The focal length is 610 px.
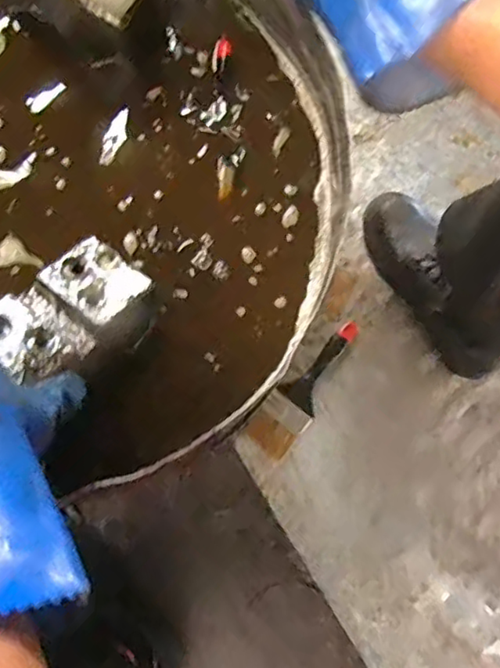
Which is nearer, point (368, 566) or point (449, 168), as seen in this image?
point (368, 566)

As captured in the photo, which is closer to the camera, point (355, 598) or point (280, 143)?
point (280, 143)

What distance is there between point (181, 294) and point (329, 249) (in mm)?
141

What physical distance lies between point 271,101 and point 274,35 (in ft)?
0.231

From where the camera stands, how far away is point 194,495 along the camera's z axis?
0.788 m

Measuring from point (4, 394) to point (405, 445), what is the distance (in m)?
0.594

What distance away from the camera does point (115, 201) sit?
567 millimetres

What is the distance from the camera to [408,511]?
0.801 meters

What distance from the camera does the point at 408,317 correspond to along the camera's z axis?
2.790 ft

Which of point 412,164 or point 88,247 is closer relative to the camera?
point 88,247

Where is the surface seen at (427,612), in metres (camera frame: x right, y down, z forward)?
(0.216, 0.338, 0.779)

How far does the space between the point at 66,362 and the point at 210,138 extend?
274 mm

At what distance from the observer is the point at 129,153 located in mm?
577

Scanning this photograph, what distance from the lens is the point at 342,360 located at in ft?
2.711

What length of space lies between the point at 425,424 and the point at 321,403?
14.4cm

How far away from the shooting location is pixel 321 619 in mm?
775

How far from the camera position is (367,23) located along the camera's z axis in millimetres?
374

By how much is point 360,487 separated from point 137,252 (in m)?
0.441

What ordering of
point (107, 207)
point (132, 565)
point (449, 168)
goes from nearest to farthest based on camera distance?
point (107, 207), point (132, 565), point (449, 168)

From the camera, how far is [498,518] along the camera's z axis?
816 mm

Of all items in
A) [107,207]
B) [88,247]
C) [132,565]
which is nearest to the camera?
[88,247]

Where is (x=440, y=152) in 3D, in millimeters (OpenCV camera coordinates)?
(286, -274, 911)

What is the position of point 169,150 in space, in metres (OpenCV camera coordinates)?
(-0.078, -0.178, 0.579)
